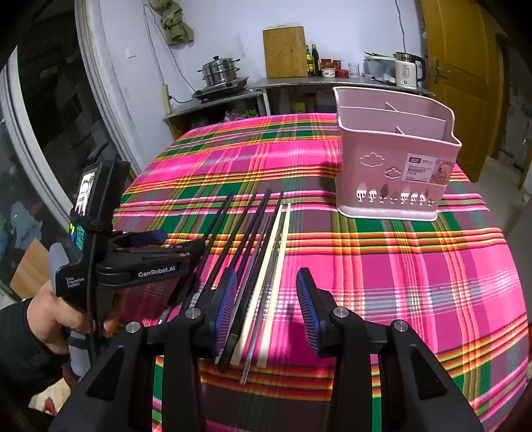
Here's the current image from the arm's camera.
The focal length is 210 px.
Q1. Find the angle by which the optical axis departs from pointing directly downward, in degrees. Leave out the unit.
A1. 47

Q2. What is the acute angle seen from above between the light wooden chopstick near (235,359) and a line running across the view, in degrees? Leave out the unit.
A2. 62

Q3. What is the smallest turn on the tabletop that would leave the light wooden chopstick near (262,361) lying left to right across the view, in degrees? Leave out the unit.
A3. 73

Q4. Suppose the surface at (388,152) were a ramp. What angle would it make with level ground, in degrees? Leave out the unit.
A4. 87

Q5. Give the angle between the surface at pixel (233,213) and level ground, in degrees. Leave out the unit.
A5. 0

